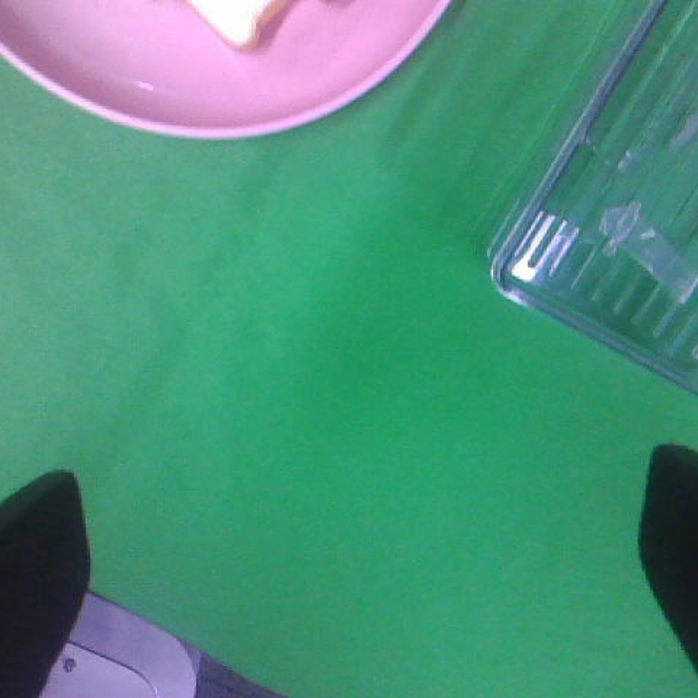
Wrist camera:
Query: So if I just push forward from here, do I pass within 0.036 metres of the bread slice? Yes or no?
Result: no
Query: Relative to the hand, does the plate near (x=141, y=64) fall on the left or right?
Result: left
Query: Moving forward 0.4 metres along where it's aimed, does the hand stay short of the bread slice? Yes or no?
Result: no
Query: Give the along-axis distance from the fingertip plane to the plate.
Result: ~0.194 metres
